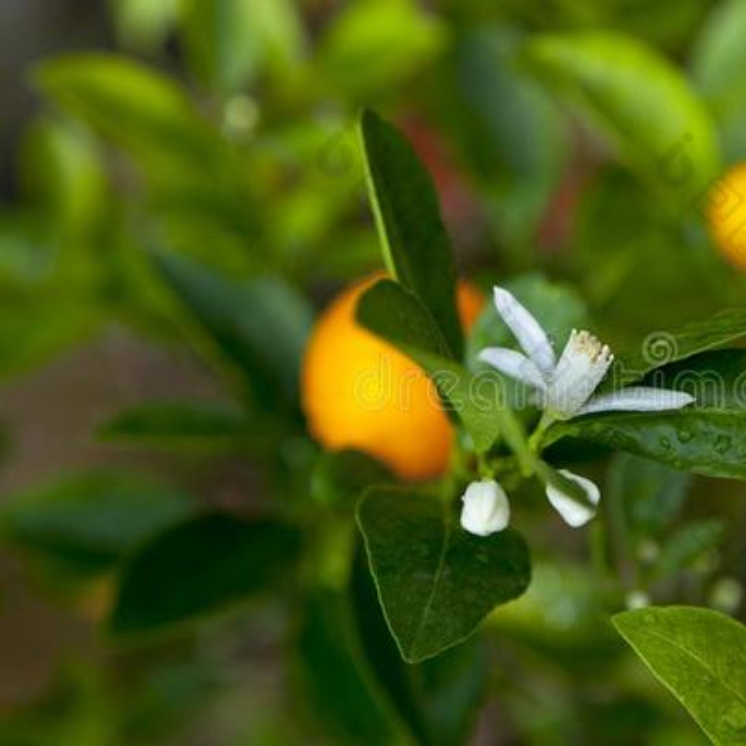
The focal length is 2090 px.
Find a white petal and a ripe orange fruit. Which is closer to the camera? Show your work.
White petal: pixel (638, 400), depth ≈ 31.2 cm
Ripe orange fruit: pixel (376, 391), depth ≈ 36.6 cm
Compare the depths: 31.2 < 36.6
Answer: white petal
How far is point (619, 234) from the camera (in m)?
0.470
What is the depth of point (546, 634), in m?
0.434
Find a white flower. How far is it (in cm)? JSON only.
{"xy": [568, 371], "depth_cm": 31.2}
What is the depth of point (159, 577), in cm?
39.9
